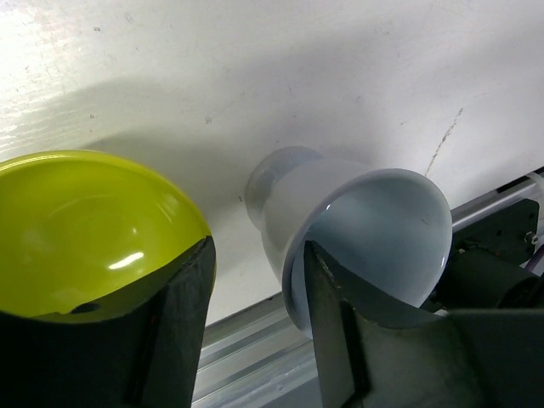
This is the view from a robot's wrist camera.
[request] how far away is point (397,113) from the camera in this shot
[reply] around 235 mm
[request] Estimate how far point (467,20) lies from point (51,181) in the physical scene.
[reply] around 275 mm
[request] What's the distance from my viewpoint to point (286,352)?
[reply] around 276 mm
[request] Relative to the camera, is point (127,46) nearer than point (25,167)? (yes/no)
[reply] no
[request] In this photo, does point (51,181) lie less than 70 mm from the point the shot was taken from? (yes/no)
[reply] no
[request] What distance is point (467,20) from the camera at?
[reply] around 228 mm
